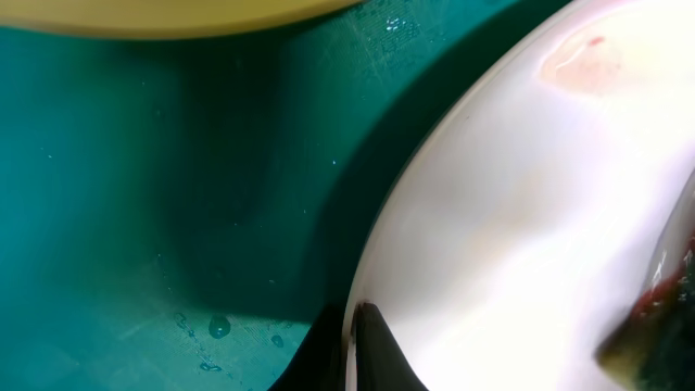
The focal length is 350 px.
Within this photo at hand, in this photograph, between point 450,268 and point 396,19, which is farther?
point 450,268

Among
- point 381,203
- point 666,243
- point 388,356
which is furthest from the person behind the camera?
point 666,243

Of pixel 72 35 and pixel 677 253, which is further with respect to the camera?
pixel 677 253

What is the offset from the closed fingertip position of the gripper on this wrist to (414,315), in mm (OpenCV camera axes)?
(19, -1, 3)

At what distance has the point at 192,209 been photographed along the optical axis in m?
0.081

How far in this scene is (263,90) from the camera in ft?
0.249

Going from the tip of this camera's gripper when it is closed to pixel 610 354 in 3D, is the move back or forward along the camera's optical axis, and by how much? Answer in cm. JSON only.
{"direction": "forward", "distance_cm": 2.6}

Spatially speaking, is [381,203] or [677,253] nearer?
[381,203]

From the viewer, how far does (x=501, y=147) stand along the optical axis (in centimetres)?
8.6

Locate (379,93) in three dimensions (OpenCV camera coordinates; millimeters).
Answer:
(7, -23, 78)

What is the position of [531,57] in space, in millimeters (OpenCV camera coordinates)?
(41, -32, 79)

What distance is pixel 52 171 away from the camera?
0.073m

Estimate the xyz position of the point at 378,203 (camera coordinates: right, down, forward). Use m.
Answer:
(0.007, 0.002, 0.086)

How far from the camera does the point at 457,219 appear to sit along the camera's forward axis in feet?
0.297

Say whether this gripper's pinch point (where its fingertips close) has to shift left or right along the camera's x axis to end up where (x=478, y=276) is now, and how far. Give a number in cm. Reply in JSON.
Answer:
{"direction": "right", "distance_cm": 3.7}

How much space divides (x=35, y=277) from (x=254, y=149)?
58 millimetres

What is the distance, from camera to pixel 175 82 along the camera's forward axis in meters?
0.072

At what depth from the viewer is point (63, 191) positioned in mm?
75

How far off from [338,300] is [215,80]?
2.42 inches

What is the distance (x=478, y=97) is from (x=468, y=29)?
0.015m

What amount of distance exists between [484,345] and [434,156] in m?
0.064

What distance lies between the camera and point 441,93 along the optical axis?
0.080m

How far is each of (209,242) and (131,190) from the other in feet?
0.067

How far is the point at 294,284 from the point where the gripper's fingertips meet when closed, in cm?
1.7

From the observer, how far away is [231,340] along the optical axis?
95mm

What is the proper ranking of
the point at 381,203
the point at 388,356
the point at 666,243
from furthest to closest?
the point at 666,243
the point at 381,203
the point at 388,356

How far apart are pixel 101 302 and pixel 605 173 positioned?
0.438ft
